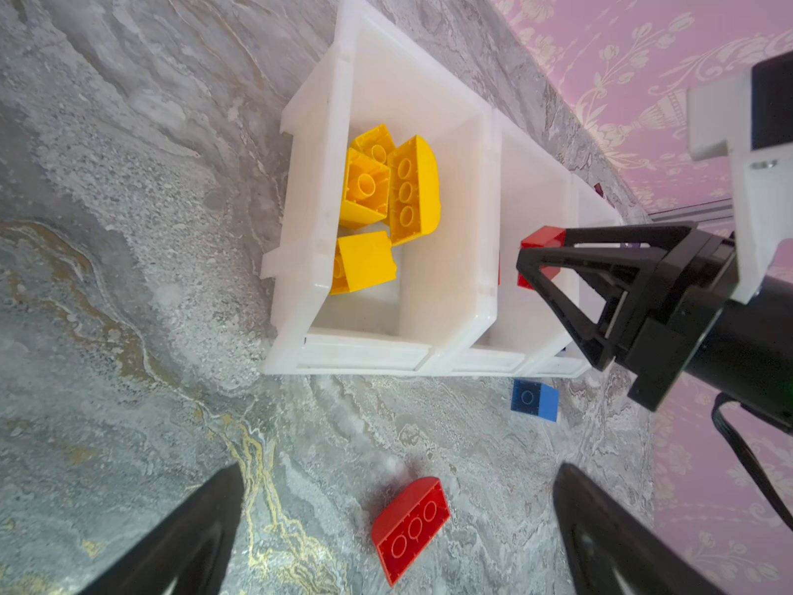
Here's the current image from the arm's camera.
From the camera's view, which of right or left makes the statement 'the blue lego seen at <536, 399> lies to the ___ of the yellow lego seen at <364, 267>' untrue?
Left.
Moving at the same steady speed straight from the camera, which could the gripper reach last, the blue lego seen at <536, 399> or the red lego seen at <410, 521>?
The blue lego.
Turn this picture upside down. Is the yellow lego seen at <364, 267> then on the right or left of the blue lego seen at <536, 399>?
Right.
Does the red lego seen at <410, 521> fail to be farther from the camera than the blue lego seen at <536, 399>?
Yes.
